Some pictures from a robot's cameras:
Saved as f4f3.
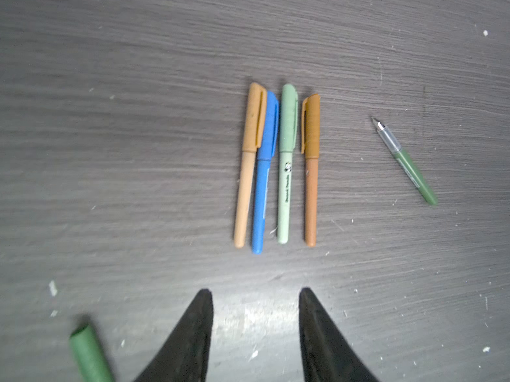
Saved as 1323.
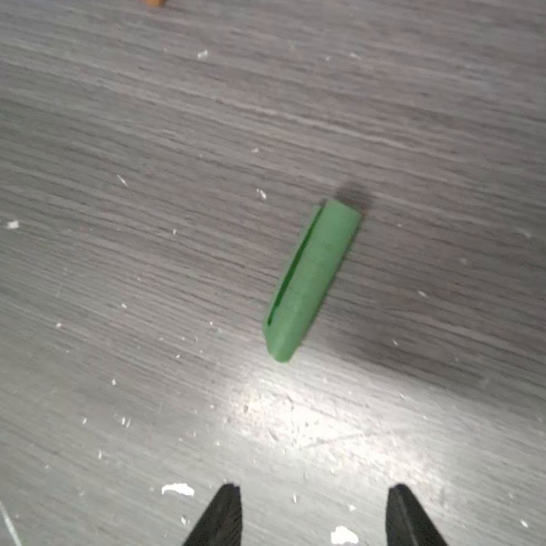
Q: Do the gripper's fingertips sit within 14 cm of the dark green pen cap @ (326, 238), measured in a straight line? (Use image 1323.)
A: Yes
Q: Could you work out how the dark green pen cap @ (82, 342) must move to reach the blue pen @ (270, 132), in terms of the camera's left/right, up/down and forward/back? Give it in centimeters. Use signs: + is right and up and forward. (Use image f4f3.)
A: [14.4, 15.4, 3.4]
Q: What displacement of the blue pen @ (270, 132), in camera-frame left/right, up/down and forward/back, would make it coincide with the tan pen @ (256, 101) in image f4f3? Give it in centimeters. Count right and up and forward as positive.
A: [-1.2, 2.5, -0.5]
